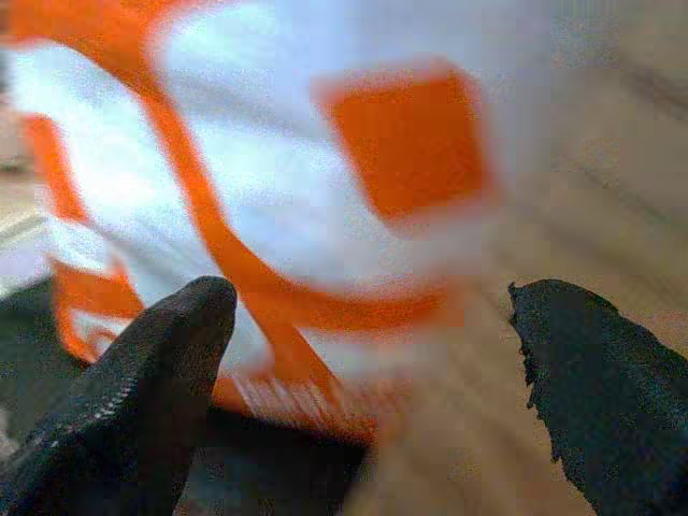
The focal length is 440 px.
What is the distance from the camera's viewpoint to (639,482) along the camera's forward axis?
0.063 meters

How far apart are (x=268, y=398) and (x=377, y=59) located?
0.222 m

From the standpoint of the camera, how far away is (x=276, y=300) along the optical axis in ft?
0.780

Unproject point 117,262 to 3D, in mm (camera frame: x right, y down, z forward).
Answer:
(-133, 6, 254)

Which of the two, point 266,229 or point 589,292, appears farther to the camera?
point 266,229

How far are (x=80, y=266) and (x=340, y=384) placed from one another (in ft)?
0.579

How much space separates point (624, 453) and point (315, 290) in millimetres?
173

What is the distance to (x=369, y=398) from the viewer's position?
26.0 centimetres

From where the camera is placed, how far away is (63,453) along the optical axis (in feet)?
0.174

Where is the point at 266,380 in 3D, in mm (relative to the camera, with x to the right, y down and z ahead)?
(-51, 82, 282)

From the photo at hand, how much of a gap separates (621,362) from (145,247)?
23.1 centimetres

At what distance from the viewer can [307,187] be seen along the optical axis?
19.7cm

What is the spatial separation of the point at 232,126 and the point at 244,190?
30 millimetres

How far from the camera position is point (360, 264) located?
215 millimetres

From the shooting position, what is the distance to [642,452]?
0.204 feet

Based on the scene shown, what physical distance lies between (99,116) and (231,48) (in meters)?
0.084

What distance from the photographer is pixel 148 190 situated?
22.0cm

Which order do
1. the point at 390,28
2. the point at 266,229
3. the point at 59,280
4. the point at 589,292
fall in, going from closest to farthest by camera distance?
the point at 589,292 → the point at 390,28 → the point at 266,229 → the point at 59,280

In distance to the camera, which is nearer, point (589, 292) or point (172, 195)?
point (589, 292)

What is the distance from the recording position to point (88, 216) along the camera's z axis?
0.798ft

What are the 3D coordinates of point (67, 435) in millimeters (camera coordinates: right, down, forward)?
(-35, 23, 54)

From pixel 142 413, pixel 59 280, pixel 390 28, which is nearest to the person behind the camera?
pixel 142 413
